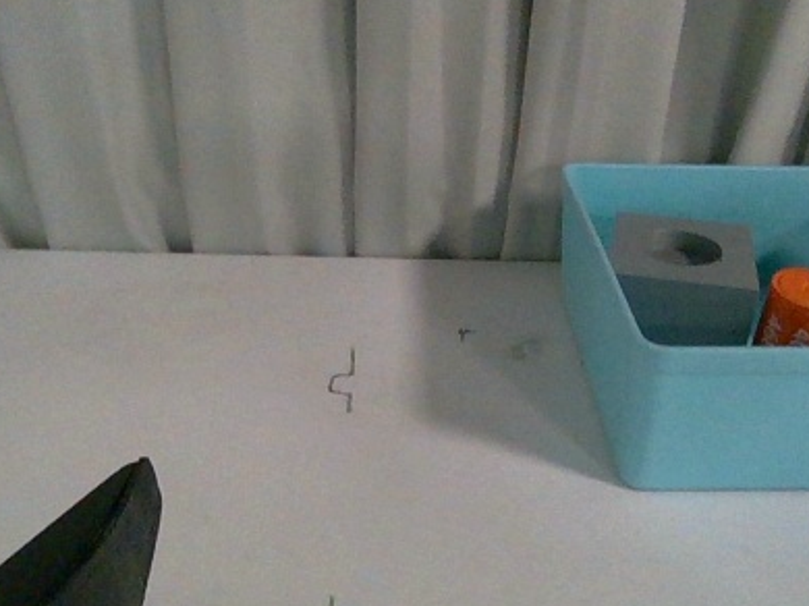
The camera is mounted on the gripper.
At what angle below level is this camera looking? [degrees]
32
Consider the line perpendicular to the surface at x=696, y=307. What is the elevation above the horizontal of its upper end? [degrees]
3
